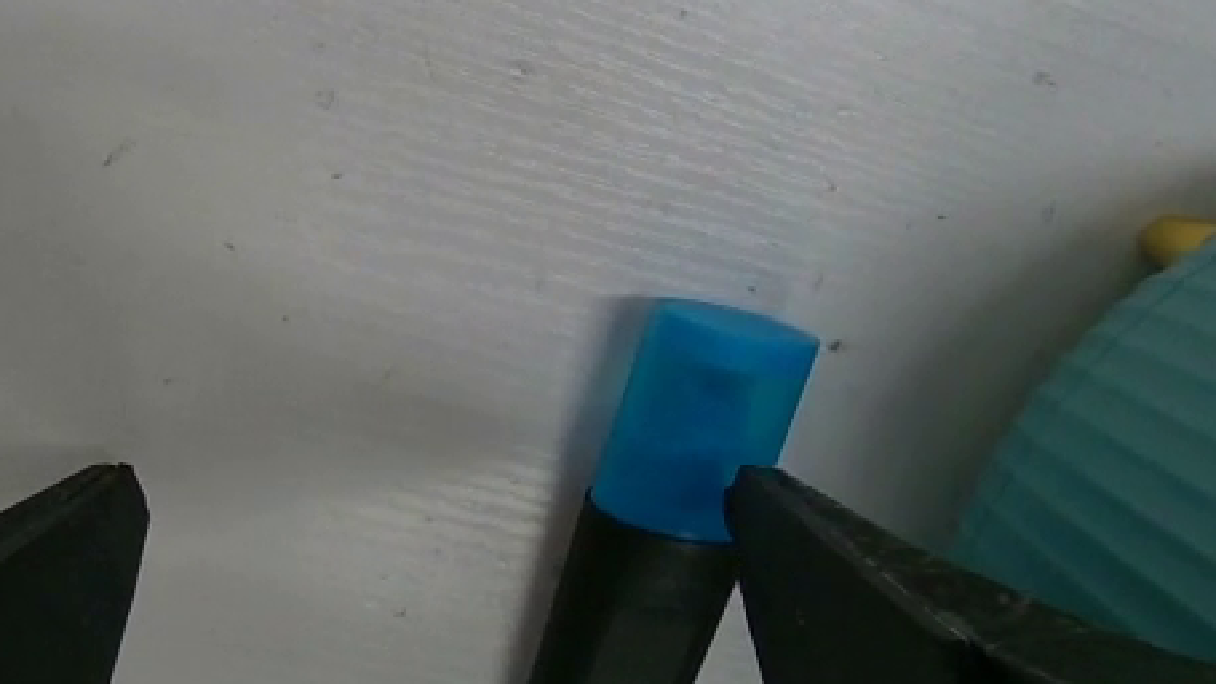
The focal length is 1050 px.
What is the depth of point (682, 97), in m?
0.15
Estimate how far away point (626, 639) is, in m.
0.16
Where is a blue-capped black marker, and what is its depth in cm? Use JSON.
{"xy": [720, 372], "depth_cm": 14.7}
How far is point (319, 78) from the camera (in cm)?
13.9
